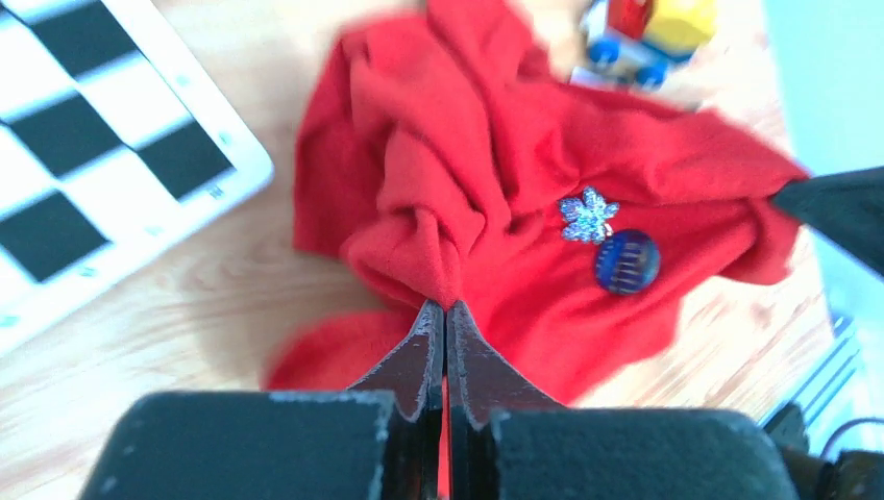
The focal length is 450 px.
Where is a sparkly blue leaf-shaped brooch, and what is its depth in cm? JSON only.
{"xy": [587, 213], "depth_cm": 28.6}
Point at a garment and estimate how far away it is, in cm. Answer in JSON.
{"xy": [449, 140], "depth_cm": 23.2}
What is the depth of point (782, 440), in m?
0.543
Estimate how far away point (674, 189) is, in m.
0.250
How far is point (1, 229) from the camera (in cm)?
21.4
